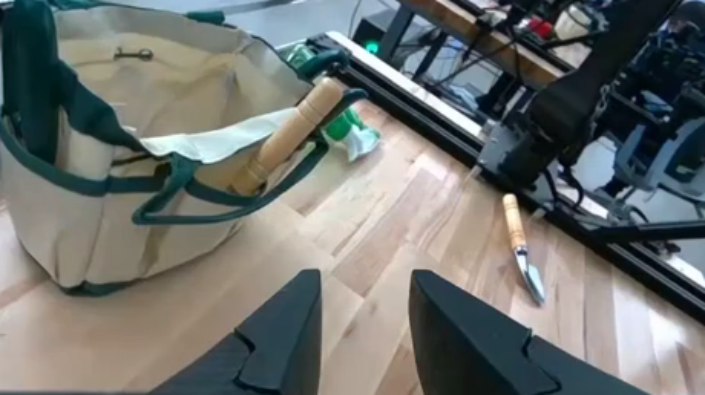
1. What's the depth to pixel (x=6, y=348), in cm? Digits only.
27
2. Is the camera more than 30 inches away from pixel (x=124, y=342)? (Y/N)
N
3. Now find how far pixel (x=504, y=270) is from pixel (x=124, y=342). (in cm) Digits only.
44
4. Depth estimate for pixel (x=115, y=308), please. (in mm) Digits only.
326
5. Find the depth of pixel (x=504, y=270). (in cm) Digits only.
60
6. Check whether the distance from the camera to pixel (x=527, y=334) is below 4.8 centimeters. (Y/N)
N
